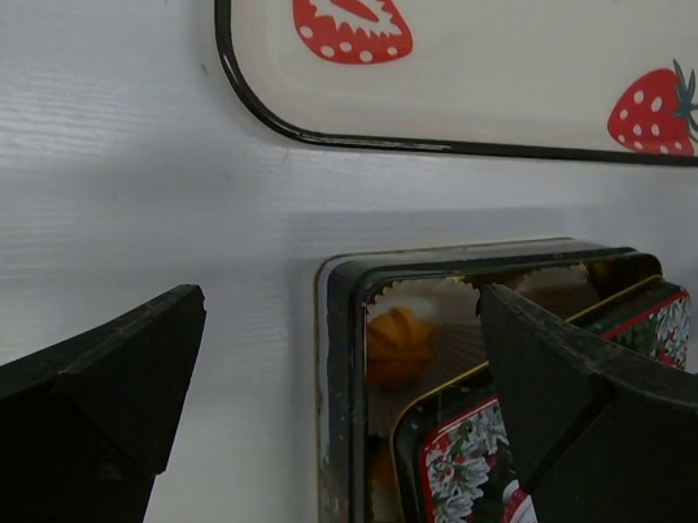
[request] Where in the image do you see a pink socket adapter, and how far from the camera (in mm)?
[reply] The camera can't see the pink socket adapter from here.
